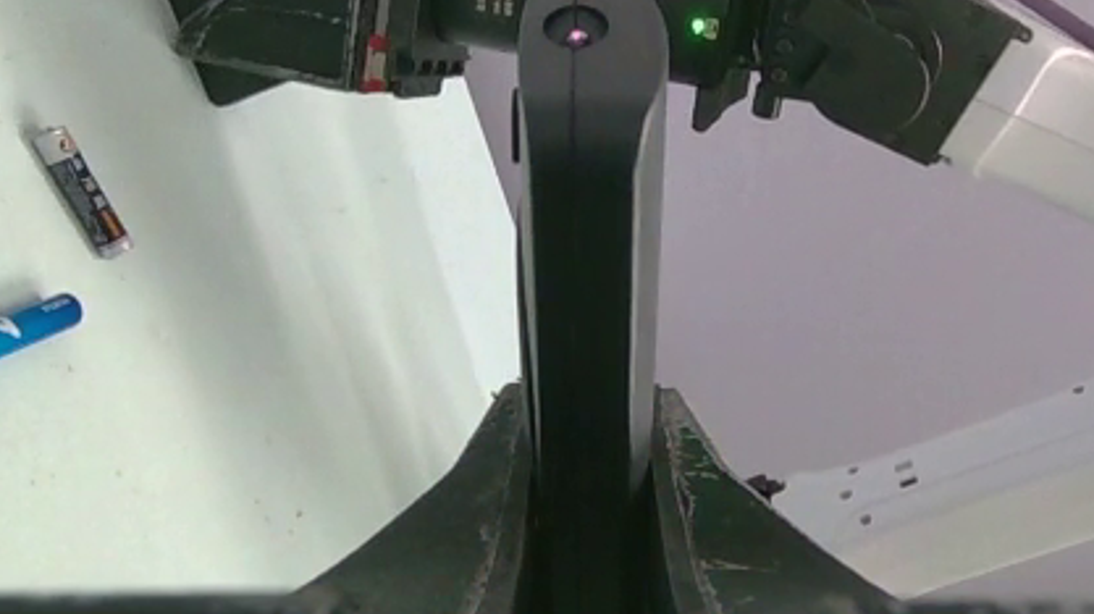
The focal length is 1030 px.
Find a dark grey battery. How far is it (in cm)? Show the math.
Location: (80, 187)
Opposite edges: (45, 129), (117, 254)
Apparent size = √((117 − 45)² + (254 − 129)²) = 144 px
Actual size ≈ 4.3 cm
Distance = focal length × actual size / apparent size = 1030 × 4.3 / 144 = 30.8 cm
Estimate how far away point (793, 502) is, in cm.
48.0
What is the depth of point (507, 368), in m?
0.637
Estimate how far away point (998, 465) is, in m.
0.445
